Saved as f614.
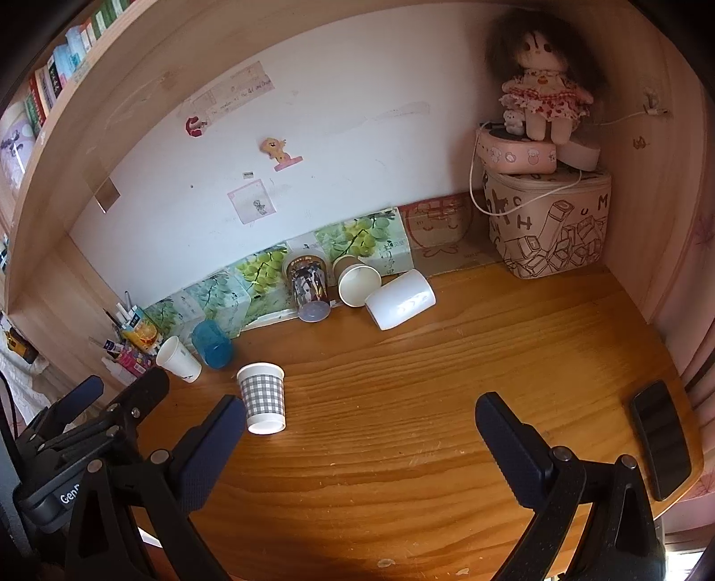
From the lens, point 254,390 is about 13.6 inches away.
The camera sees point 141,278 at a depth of 21.4 inches.
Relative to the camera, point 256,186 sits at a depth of 16.5 inches.
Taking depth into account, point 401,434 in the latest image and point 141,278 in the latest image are 27.9 inches apart.
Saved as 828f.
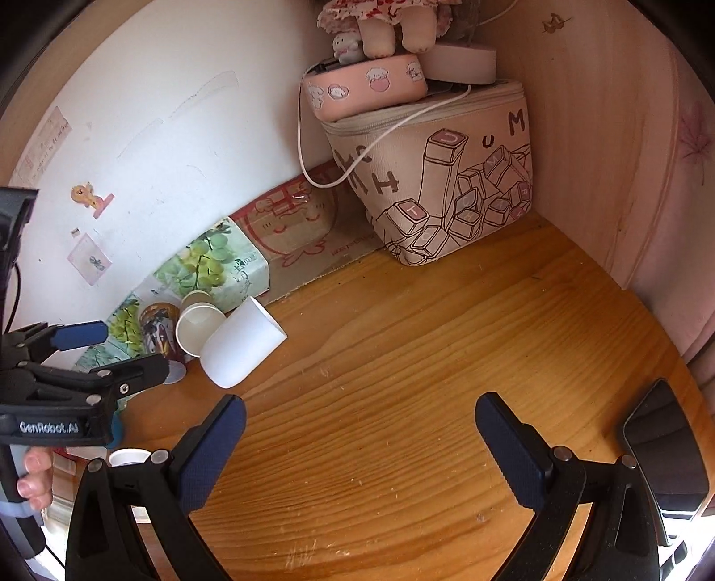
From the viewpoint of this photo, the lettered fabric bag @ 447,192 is 9.2 inches away.
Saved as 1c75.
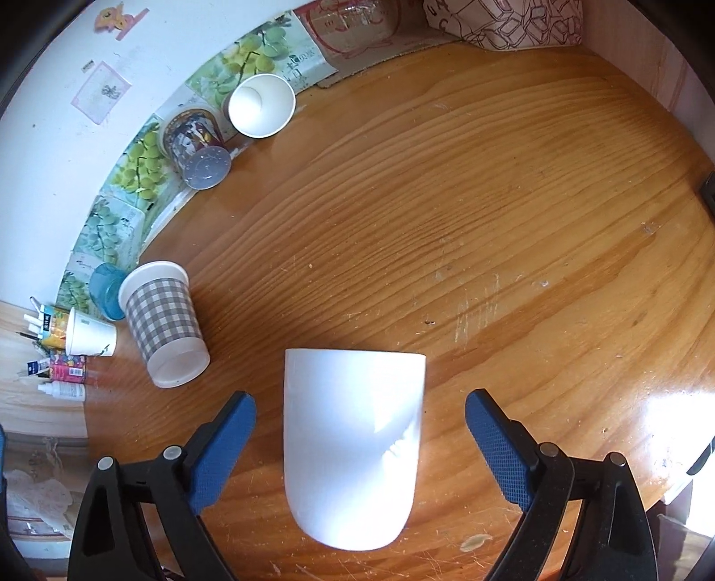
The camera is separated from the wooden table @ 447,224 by 6.2 inches.
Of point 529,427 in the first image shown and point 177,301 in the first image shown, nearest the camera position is point 529,427 in the first image shown.
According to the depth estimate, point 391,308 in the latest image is 6.3 inches from the camera.
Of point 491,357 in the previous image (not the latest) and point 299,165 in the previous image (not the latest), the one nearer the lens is point 491,357 in the previous image (not the latest).
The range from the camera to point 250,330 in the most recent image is 7.6 inches.
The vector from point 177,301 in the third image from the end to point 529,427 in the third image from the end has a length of 30.0 inches.
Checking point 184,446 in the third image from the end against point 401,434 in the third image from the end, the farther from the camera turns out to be point 401,434 in the third image from the end.
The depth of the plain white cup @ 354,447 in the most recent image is 3.7 inches.
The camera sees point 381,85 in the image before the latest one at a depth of 6.8 inches.
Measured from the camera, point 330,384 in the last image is 3.9 inches away.
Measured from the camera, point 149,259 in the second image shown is 12.3 inches away.
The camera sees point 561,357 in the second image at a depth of 7.4 inches.
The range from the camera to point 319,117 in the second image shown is 7.9 inches.
